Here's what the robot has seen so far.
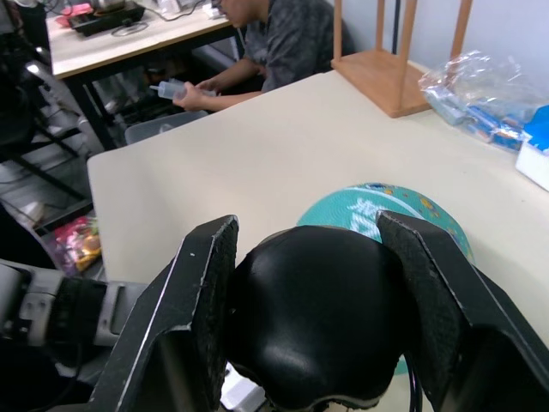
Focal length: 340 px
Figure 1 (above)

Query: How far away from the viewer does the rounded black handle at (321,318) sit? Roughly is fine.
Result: 7 cm
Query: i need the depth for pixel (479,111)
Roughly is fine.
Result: 60 cm
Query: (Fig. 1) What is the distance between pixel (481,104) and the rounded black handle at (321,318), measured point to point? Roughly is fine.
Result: 69 cm
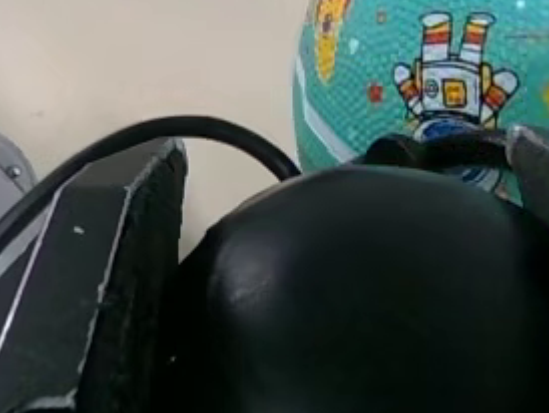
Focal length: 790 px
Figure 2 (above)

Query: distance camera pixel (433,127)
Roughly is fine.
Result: 18 cm
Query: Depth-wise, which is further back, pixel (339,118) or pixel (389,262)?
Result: pixel (339,118)
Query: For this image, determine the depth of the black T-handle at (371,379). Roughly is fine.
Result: 7 cm
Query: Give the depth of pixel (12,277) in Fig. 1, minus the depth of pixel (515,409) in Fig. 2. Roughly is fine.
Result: 23 cm
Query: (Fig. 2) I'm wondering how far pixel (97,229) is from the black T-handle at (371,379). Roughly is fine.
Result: 3 cm
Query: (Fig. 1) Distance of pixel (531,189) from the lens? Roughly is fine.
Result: 50 cm
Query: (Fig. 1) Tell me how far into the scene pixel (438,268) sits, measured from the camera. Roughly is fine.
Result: 7 cm
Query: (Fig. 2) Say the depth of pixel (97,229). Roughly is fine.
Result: 7 cm
